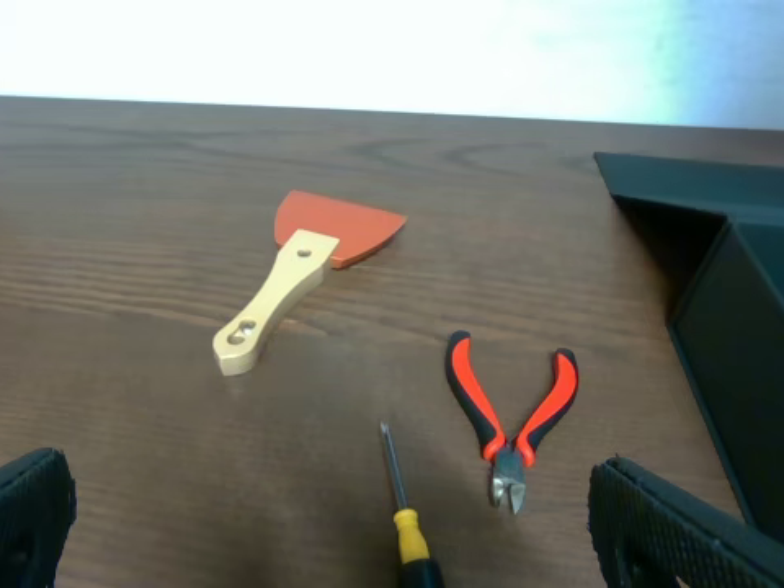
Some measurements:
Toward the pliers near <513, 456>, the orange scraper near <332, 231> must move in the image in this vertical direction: down.
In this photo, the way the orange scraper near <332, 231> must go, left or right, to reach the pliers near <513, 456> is right.
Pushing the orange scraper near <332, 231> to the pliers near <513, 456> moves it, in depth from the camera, closer
